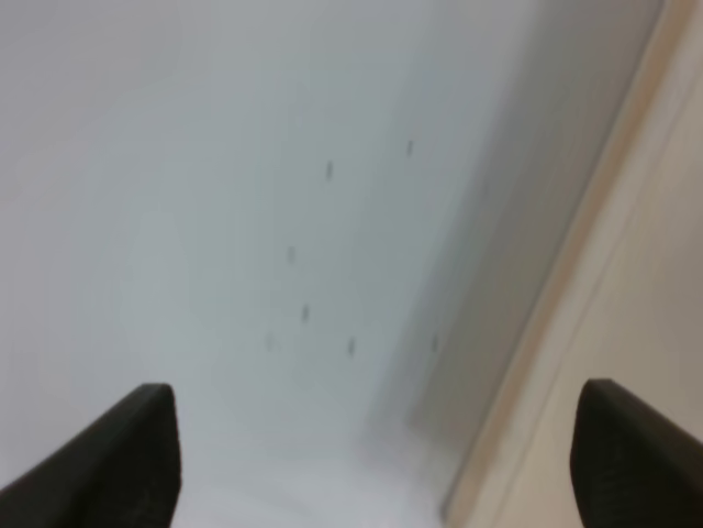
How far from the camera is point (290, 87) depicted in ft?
0.74

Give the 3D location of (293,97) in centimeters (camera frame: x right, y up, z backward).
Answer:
(-1.9, 5.5, -22.6)

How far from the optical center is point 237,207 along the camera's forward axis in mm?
237

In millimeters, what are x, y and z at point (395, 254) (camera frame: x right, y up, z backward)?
(16, 2, -239)

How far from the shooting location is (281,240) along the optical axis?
239 mm

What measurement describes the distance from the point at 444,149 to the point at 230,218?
0.259ft

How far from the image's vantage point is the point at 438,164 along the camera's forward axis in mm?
230

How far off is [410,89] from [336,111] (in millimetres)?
26

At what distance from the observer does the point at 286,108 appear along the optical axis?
227mm

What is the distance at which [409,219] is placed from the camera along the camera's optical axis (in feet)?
0.77

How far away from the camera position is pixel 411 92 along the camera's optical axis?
0.735ft

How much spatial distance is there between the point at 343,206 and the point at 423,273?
1.48 inches

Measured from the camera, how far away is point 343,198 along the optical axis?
23.4 centimetres

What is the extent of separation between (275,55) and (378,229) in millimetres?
68

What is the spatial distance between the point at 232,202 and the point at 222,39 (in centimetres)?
5.5

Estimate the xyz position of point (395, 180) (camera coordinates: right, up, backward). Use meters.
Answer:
(0.016, 0.027, -0.232)

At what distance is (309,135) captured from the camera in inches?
9.01
